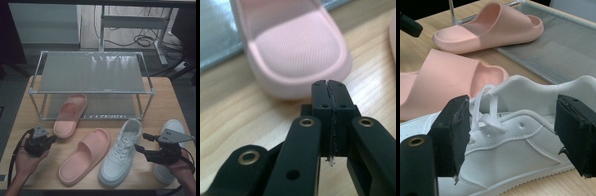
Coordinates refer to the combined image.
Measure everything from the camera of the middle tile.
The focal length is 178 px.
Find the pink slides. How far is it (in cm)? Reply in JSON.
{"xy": [298, 53], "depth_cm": 14.6}
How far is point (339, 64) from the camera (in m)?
0.142
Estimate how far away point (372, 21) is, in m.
0.230
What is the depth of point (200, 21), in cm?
22.5
